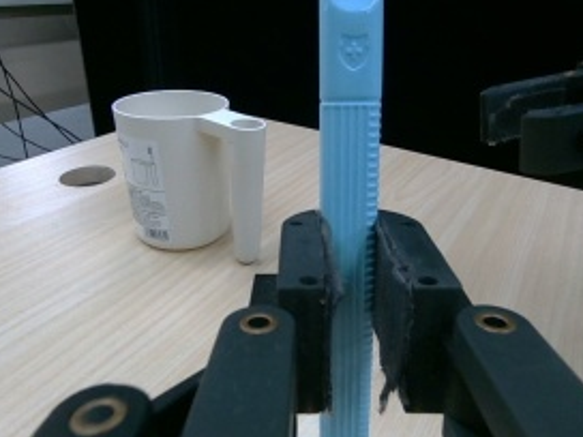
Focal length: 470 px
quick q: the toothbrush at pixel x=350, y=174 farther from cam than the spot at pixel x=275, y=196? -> Nope
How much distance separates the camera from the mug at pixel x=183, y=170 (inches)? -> About 11.9 inches
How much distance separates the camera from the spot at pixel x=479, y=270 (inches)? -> About 12.9 inches
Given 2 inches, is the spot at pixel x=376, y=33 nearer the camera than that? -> Nope
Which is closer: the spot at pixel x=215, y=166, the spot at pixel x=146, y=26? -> The spot at pixel x=215, y=166
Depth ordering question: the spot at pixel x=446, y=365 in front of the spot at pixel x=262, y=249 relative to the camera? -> Yep
